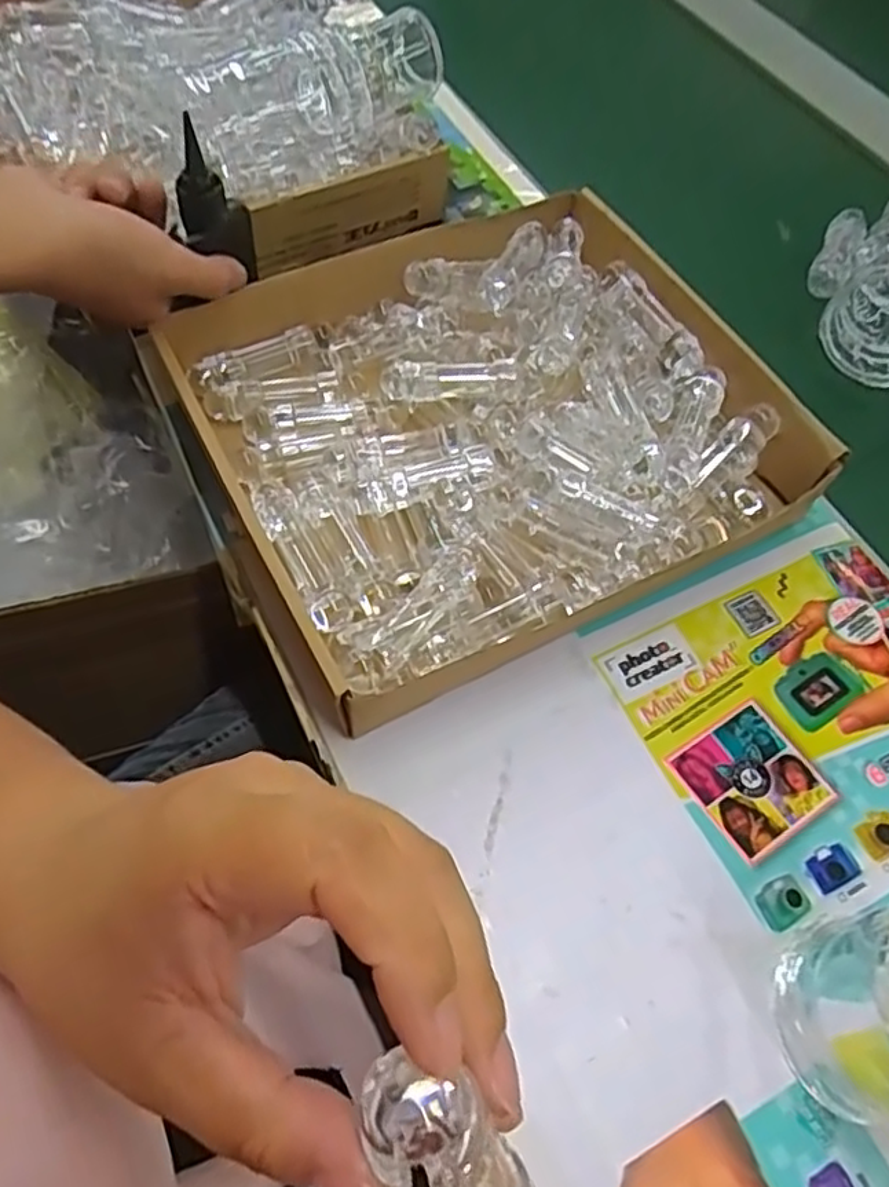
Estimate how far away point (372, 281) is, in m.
0.43
